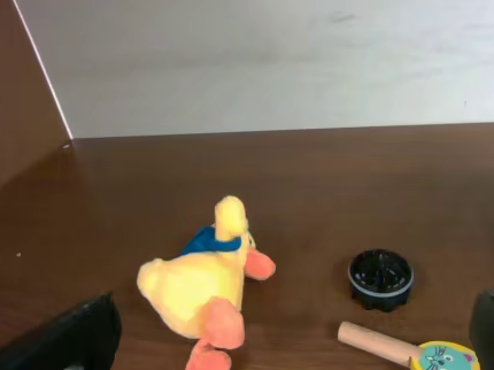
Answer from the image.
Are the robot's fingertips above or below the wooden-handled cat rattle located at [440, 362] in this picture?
Above.

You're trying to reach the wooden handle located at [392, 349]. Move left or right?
right

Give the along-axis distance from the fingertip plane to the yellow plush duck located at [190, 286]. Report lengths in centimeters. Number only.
13.5

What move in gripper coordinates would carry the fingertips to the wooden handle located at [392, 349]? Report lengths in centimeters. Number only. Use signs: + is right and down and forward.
+6.5, +14.4, +10.7

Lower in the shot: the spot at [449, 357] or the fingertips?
The spot at [449, 357].

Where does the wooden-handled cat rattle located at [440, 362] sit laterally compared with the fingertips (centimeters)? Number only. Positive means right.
+9.2

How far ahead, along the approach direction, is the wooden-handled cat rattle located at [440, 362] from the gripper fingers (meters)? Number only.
0.092

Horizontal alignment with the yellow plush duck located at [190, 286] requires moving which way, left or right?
left

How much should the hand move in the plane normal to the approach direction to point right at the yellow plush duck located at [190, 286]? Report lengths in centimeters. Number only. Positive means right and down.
-7.7, +11.3

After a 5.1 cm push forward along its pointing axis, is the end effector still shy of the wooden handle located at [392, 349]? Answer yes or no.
Yes.

